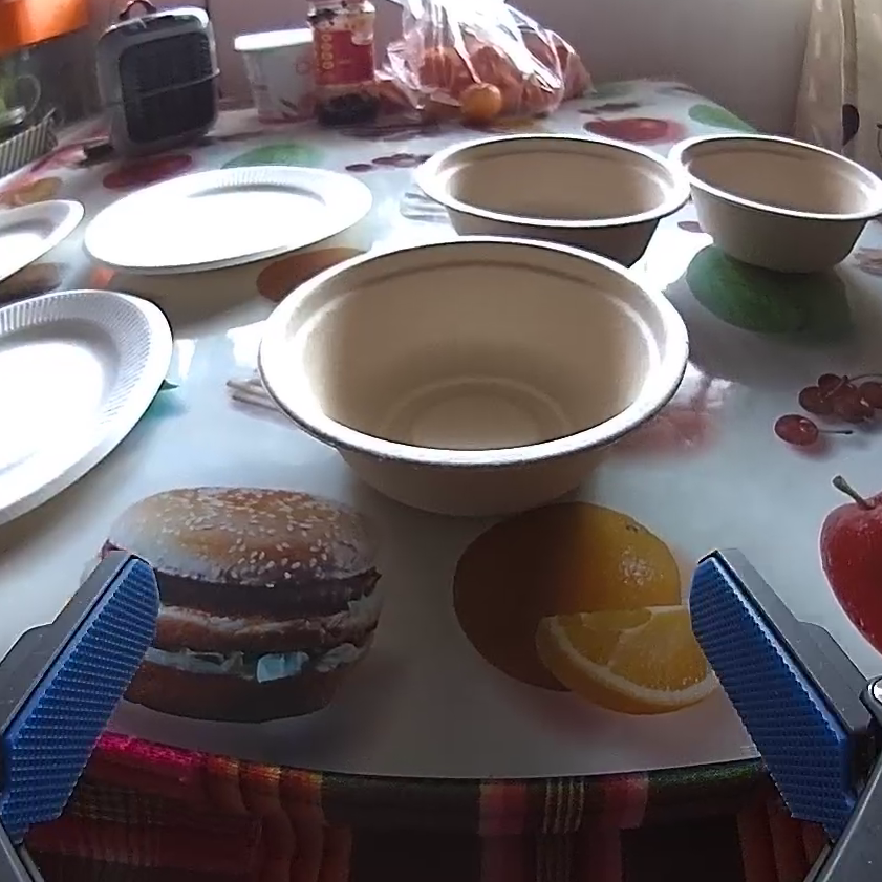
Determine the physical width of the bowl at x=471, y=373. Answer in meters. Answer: Approximately 0.117 m.
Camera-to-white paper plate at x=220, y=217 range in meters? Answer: Approximately 0.395 m.
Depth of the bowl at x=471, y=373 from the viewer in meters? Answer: Approximately 0.248 m.
